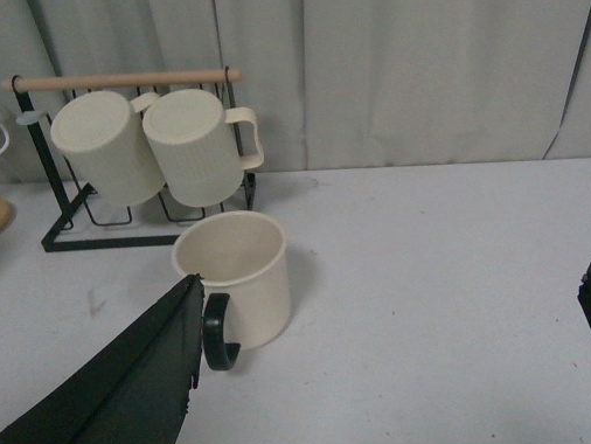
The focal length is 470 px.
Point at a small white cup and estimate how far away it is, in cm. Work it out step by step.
Pixel: (235, 249)
Endpoints: (207, 219), (284, 328)
Size in pixels = sqrt((284 - 207)**2 + (328 - 219)**2) = 133 px
Physical size ~ 11.7 cm
Distance = focal length * physical size / size in pixels = 470 * 11.7 / 133 = 41.3 cm
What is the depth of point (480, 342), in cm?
39.6
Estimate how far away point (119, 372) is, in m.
0.070
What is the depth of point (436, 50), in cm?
54.2
